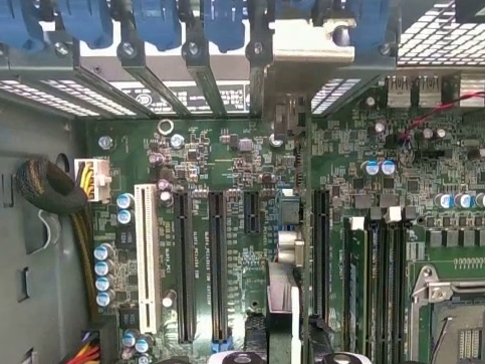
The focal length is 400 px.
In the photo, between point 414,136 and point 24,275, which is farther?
point 414,136

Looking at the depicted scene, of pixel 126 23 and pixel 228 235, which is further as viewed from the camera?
pixel 228 235

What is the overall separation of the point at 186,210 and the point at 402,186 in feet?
0.428

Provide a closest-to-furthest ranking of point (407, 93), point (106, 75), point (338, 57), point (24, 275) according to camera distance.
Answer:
point (338, 57)
point (106, 75)
point (24, 275)
point (407, 93)

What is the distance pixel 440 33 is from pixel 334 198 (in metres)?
0.110

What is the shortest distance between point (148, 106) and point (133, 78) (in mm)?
62

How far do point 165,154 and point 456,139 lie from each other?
0.176 meters

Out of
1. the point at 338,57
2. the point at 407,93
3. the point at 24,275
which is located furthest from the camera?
the point at 407,93

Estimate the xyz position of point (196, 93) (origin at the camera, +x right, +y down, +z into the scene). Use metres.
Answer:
(-0.020, -0.038, 0.175)

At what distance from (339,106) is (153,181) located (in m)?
0.114

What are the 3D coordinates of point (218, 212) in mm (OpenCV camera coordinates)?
(-14, 18, 235)

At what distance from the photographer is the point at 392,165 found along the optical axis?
8.91 inches

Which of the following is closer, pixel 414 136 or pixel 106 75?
pixel 106 75

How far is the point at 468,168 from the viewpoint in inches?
9.21

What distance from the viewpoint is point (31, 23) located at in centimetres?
11.9

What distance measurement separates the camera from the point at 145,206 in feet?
0.748

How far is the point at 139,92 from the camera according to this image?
6.63 inches

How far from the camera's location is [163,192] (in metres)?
0.228

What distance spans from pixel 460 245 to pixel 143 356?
20.6 cm

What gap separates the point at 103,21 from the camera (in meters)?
0.118

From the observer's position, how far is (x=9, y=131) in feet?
0.573

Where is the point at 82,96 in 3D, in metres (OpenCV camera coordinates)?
(-0.068, -0.036, 0.173)

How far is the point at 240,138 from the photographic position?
0.777 ft
